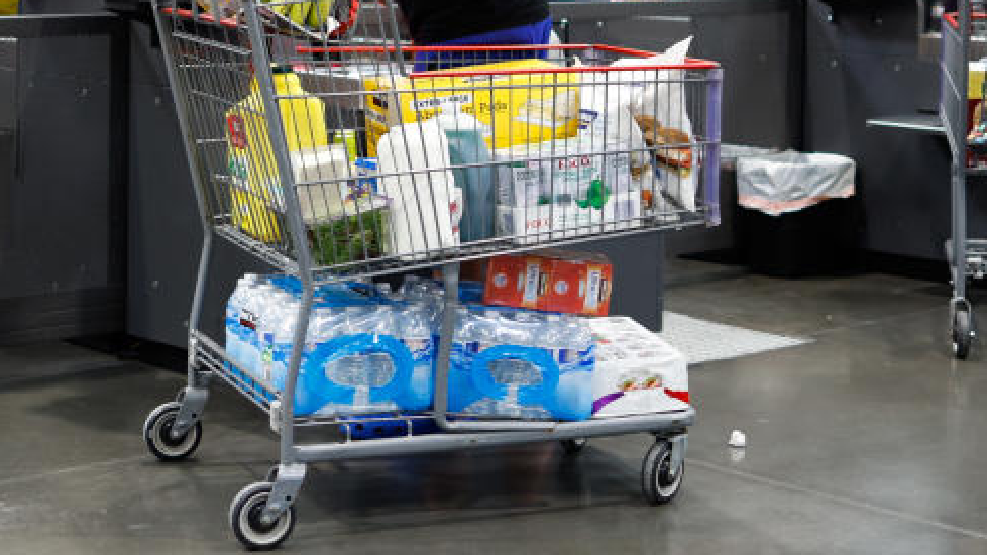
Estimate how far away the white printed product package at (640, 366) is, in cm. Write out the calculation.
Edge pixels: (628, 316), (628, 416)
True span ~ 19.7 cm
Span in pixels = 416 - 316 = 100 px
Focal length ~ 1810 px
Distance = focal length * true span / span in pixels = 1810 * 19.7 / 100 = 356.6 cm
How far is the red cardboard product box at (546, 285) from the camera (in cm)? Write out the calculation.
Edge pixels: (482, 282), (612, 287)
True span ~ 25.7 cm
Span in pixels = sqrt((612 - 482)**2 + (287 - 282)**2) = 130 px
Distance = focal length * true span / span in pixels = 1810 * 25.7 / 130 = 357.8 cm
